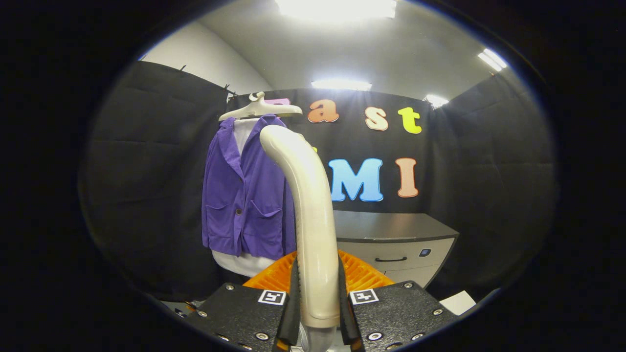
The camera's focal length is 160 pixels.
Prompt: Would you say the cream steamer handle at <308, 206> or the spot at <225, 148> is farther from the camera? Answer in a sentence.
Response: The spot at <225, 148> is the more distant one.

Prompt: Between the spot at <363, 82> and the grey cabinet at <396, 239>, what's closest to the camera? Answer in a sentence.
Response: The closer one is the grey cabinet at <396, 239>.

Prompt: Which of the purple jacket at <241, 195> and the spot at <399, 177> is at the front, depth-wise? Tell me briefly.
Response: The purple jacket at <241, 195>.

Prompt: What depth would a depth sensor at the camera report for the spot at <203, 142>? (in centimetres) Answer in a sentence.
Response: That's 101.6 cm.

Prompt: checking depth order, the spot at <185, 146> or the spot at <420, 93> nearer the camera? Tell me briefly.
Response: The spot at <185, 146>, it seems.

Prompt: what is distance of the spot at <361, 143> to the camera
(in centimetres) Answer in a sentence.
Response: It's 102.2 cm away.

